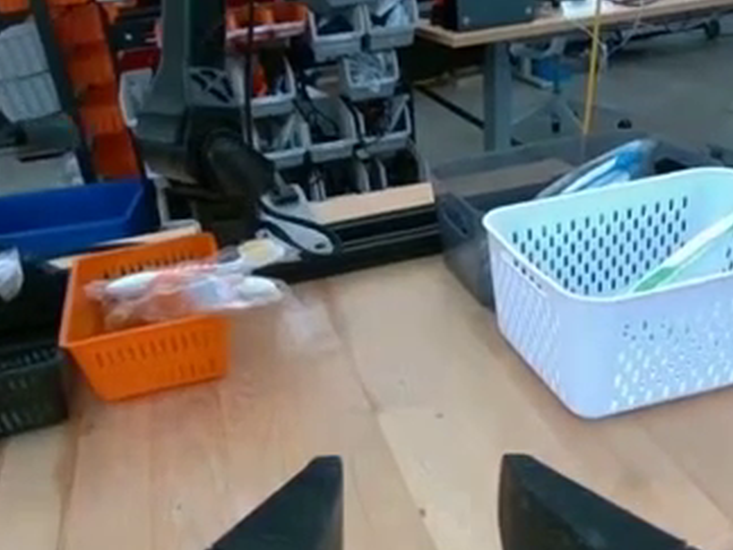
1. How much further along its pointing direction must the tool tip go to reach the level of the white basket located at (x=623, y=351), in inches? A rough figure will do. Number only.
11
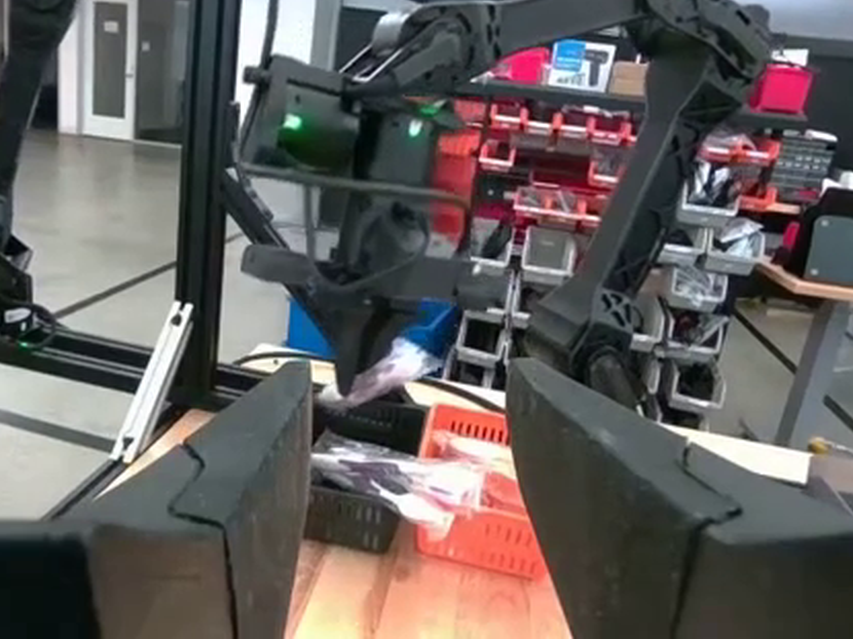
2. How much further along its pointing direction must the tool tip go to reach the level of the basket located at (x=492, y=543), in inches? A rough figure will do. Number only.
11
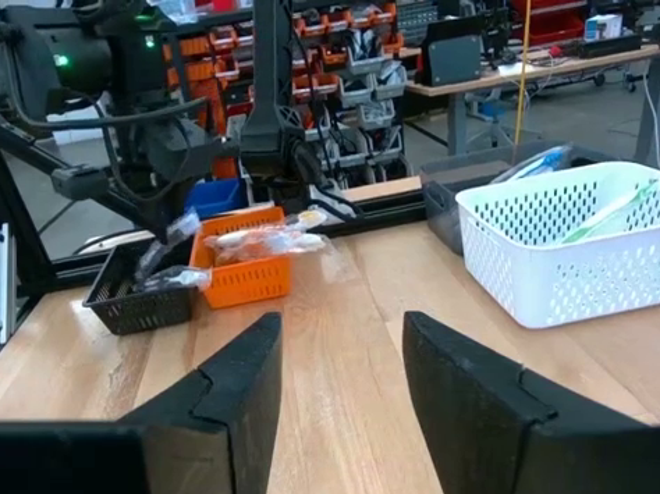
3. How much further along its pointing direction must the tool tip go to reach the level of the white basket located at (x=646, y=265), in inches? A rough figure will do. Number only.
9
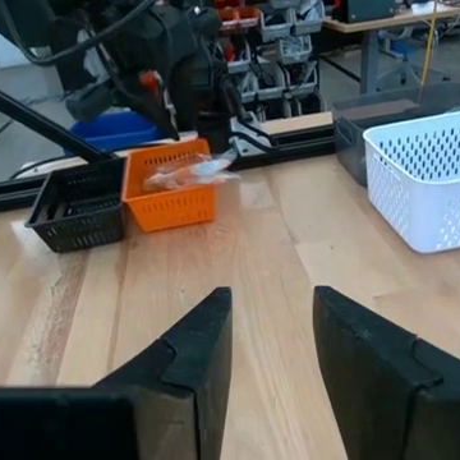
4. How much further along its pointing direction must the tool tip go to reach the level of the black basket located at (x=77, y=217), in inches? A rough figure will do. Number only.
14
